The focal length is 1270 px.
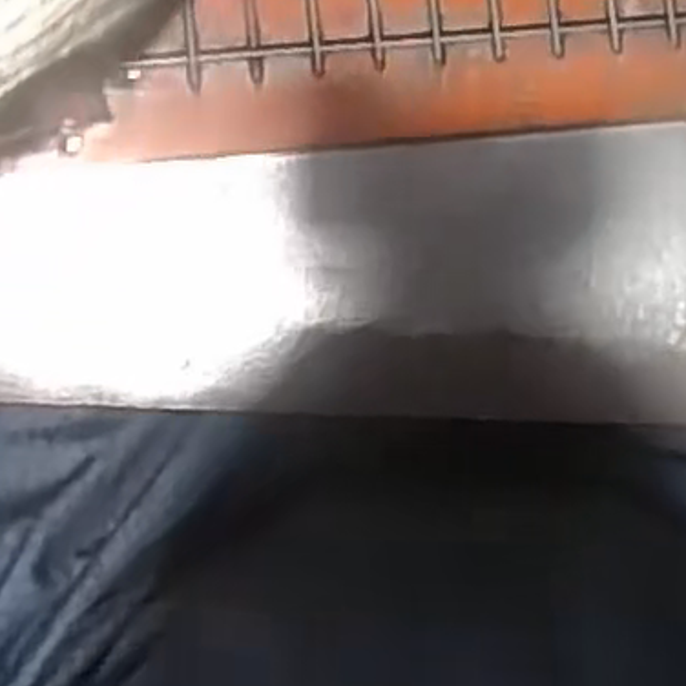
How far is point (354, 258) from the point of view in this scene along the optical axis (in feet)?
1.387

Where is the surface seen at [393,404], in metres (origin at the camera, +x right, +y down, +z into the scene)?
(0.017, 0.020, 0.433)

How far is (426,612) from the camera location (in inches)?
13.22

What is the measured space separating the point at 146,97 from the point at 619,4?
0.161 meters

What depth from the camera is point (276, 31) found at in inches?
15.97

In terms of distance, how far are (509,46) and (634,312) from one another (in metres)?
0.100

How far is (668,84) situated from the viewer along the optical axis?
42.2 centimetres

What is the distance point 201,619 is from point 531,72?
0.211 metres

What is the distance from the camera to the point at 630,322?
0.435 m

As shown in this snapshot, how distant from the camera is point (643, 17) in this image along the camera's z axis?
418mm

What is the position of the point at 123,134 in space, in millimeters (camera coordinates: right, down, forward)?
(-71, -67, 403)

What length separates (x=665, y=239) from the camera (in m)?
0.435

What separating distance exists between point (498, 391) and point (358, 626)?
0.137 metres

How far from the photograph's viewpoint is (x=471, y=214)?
42.3 cm

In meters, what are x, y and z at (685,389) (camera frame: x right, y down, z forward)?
(0.118, 0.015, 0.444)

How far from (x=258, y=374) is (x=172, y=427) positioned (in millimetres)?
101

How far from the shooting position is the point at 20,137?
39.2cm

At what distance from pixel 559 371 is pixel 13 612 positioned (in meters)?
0.209
